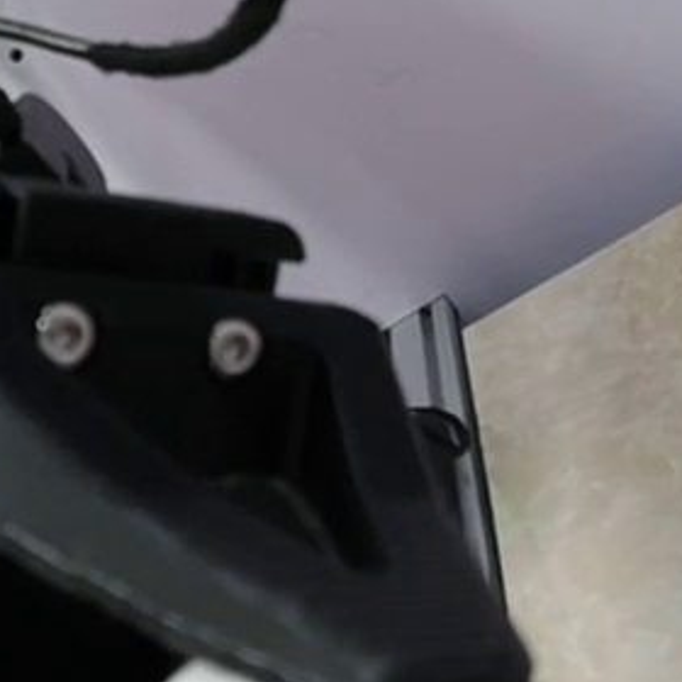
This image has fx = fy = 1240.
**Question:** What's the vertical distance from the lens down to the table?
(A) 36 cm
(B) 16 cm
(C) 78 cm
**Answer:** A

